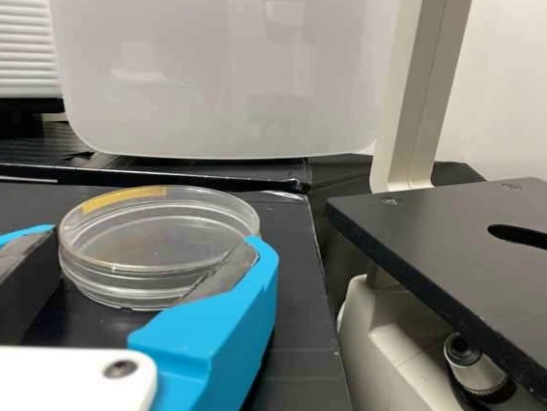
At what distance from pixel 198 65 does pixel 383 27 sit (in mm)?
155

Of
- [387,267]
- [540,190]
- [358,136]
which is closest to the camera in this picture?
[387,267]

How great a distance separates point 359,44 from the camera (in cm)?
35.5

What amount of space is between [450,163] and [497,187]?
0.815m

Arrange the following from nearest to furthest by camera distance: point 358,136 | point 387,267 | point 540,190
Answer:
point 387,267
point 540,190
point 358,136

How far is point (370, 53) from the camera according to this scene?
0.360 metres

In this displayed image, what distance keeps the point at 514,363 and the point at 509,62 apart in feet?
2.967

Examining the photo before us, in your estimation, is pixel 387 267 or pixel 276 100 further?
pixel 276 100

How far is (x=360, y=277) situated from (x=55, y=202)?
0.210 m

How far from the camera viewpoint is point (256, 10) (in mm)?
329

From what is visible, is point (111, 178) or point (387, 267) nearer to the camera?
point (387, 267)

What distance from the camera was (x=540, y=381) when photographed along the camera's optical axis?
0.425 feet

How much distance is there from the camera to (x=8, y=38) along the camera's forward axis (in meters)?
0.410

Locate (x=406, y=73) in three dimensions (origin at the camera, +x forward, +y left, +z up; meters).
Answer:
(0.274, -0.086, 0.086)

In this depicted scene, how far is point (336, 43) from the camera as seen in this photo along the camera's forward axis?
0.351 metres

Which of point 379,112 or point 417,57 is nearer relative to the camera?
point 417,57

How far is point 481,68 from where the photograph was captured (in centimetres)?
93.5

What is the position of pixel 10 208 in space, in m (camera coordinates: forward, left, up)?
(0.272, 0.166, -0.002)

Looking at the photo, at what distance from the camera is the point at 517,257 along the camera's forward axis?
195mm

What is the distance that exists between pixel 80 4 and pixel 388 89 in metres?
0.225

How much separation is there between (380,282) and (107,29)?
265 mm

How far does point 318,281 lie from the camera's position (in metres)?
0.203

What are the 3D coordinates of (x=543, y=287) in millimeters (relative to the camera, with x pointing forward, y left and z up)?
(172, -111, -34)
